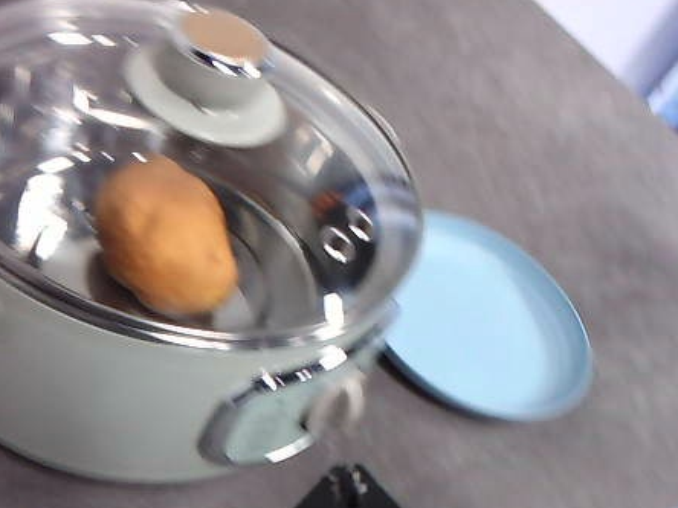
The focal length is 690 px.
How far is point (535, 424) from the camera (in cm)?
50.5
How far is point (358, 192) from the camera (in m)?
0.396
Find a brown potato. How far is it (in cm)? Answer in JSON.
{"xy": [161, 225], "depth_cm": 33.9}
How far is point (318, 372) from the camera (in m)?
0.302
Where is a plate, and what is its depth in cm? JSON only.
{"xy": [486, 333], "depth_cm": 54.1}
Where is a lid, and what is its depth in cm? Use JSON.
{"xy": [63, 84], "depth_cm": 36.3}
